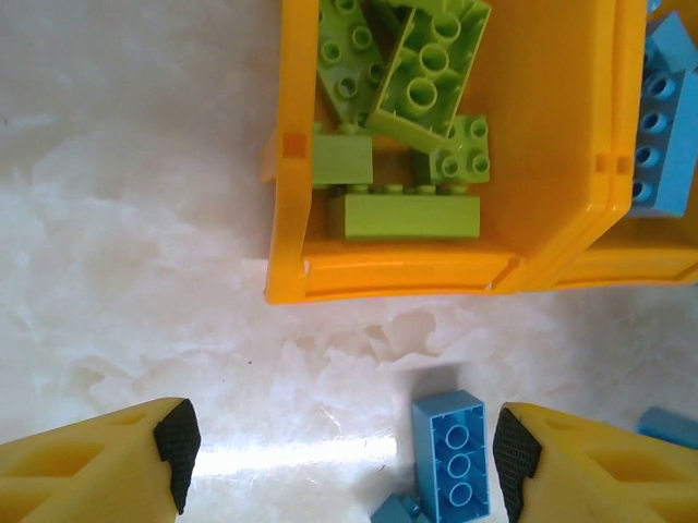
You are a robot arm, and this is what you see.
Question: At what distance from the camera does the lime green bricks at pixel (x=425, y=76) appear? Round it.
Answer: approx. 0.18 meters

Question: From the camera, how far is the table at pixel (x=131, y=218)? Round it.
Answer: approx. 0.18 meters

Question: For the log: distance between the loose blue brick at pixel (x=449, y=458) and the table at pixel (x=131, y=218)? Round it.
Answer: approx. 0.19 meters

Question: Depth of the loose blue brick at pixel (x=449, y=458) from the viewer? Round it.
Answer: approx. 0.22 meters

